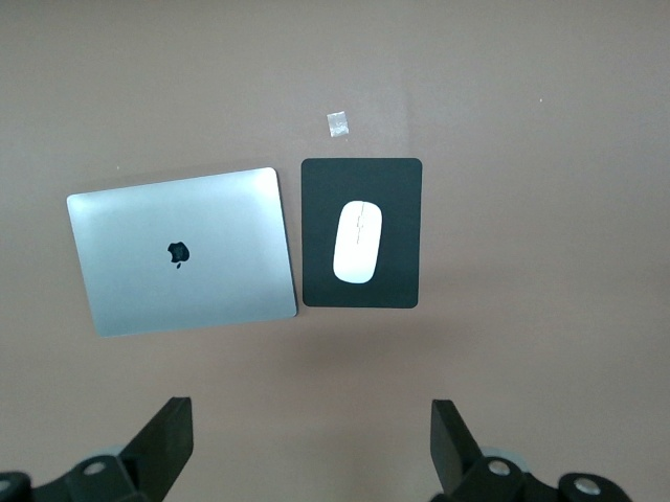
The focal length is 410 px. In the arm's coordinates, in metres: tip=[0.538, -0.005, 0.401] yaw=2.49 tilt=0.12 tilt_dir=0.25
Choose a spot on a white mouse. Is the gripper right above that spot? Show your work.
White mouse: at (359, 229)
Where the gripper would land: (351, 248)
Gap right in the image ≈ 0.011 m
Gap up in the image ≈ 0.026 m
Image right, in the arm's axes = (cos(yaw), sin(yaw)) = (cos(2.49), sin(2.49)) = (-0.795, 0.606)
Image up, in the arm's axes = (-sin(yaw), cos(yaw)) = (-0.606, -0.795)
Move = gap right × image right + gap up × image up = 0.011 × (-0.795, 0.606) + 0.026 × (-0.606, -0.795) = (-0.025, -0.014) m
Goal = tip + move = (0.538, -0.005) + (-0.025, -0.014) = (0.513, -0.019) m
Distance to move = √((-0.025)² + (-0.014)²) = 0.029 m
Lined up (within 0.02 m)? 0.029 ≥ 0.02, so no
